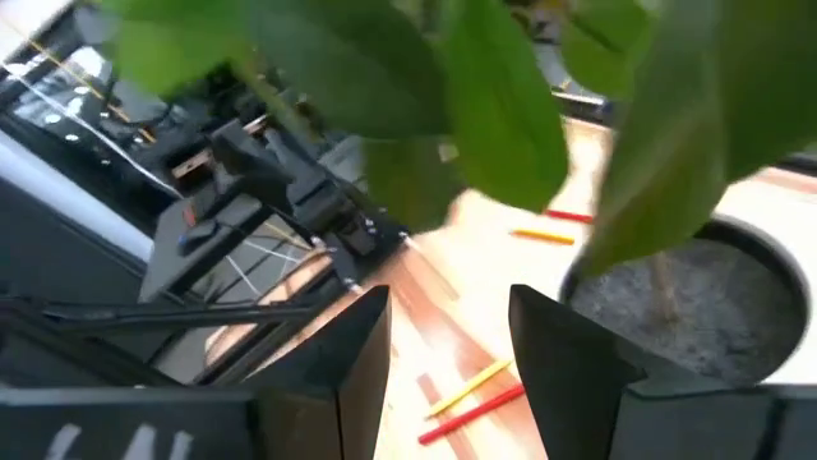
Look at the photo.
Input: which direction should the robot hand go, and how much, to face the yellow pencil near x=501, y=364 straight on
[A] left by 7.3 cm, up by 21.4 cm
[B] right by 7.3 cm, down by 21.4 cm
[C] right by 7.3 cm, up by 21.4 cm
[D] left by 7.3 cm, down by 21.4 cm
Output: B
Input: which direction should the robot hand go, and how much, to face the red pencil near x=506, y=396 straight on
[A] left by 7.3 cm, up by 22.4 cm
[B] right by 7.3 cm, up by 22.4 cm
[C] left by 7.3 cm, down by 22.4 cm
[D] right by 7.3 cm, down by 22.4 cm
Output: D
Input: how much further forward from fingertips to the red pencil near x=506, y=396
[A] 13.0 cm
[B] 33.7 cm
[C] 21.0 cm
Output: C
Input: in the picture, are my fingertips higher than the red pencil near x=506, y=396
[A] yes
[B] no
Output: A
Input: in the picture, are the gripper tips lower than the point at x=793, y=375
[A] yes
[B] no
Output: B
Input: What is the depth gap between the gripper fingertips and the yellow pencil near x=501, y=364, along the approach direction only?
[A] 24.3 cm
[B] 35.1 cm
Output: A
